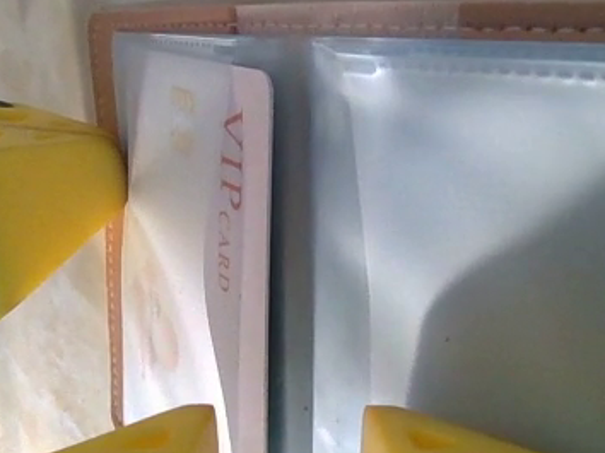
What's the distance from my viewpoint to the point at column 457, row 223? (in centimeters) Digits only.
8.4

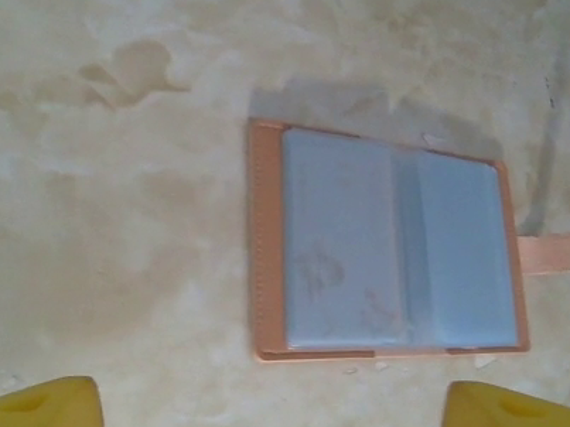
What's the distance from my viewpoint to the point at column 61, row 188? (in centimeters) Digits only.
20.6

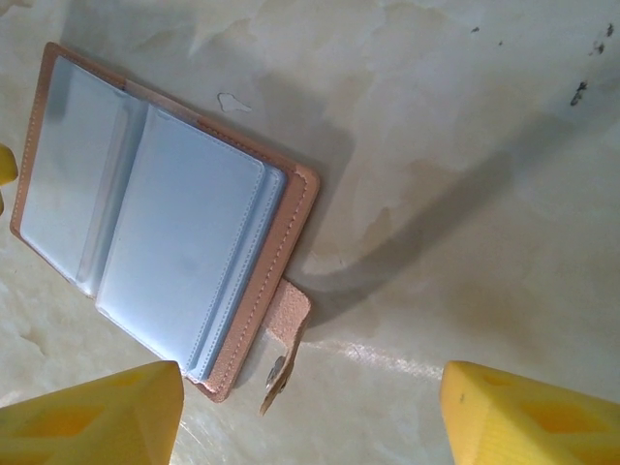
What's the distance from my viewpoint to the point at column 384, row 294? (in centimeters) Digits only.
12.9

